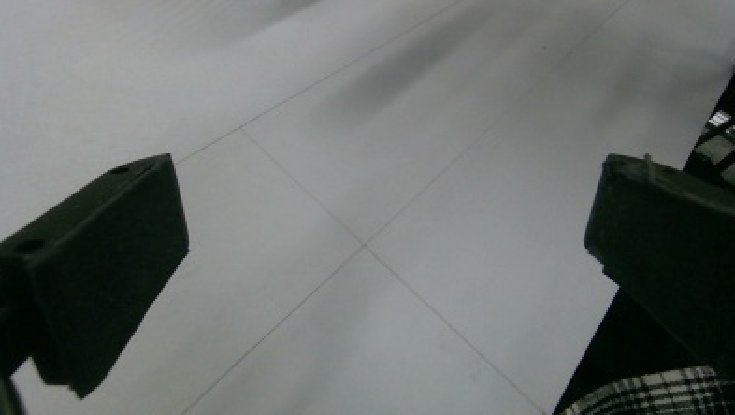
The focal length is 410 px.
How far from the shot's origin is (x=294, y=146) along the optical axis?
0.716 ft

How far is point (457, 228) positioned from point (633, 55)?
0.831ft

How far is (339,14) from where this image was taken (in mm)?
284

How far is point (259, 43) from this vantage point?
0.253 meters

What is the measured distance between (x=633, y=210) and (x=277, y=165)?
0.543ft

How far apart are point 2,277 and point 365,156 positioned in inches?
7.17

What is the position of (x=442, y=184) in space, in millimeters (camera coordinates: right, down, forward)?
(41, -13, 226)

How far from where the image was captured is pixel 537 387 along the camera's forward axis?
0.179m

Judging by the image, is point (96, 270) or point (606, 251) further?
point (606, 251)

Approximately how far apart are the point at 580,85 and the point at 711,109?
0.112 metres

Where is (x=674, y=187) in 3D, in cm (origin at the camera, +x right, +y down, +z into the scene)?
(5.3, -0.3, 7.0)

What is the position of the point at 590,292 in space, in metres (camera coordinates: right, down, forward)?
(0.114, 0.044, 0.210)

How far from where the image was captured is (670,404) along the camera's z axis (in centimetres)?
19.1

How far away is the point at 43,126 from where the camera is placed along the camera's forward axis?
19.3cm

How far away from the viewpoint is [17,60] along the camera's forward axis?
0.686ft

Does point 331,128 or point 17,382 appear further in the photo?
point 331,128

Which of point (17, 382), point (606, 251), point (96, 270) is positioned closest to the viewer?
point (96, 270)

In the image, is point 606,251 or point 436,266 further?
point 436,266

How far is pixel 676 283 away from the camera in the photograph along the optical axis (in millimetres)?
70

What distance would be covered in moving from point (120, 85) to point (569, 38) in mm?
326

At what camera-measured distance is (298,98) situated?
9.31 inches

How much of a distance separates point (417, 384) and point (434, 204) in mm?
91

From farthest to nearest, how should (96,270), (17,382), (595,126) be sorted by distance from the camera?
(595,126) → (17,382) → (96,270)
